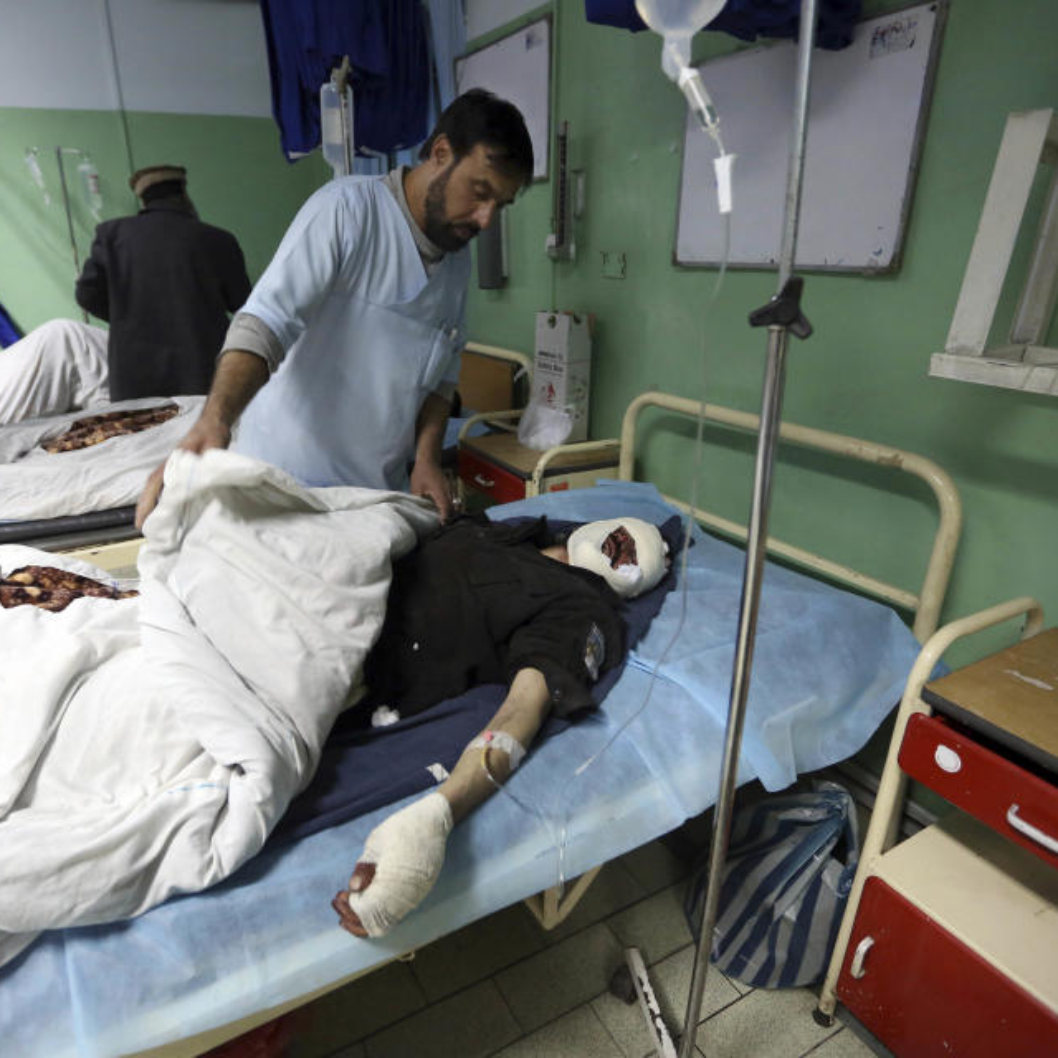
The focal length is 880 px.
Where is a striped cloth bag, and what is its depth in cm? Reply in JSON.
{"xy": [782, 888], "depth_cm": 155.6}
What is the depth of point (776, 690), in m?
1.576
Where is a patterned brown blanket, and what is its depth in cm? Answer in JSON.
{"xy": [109, 427], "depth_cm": 278.9}
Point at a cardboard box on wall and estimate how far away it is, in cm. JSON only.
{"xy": [562, 366], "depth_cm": 249.4}
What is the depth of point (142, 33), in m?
3.584
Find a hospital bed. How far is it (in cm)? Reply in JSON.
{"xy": [52, 533], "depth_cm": 240.8}
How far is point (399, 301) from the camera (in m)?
1.777
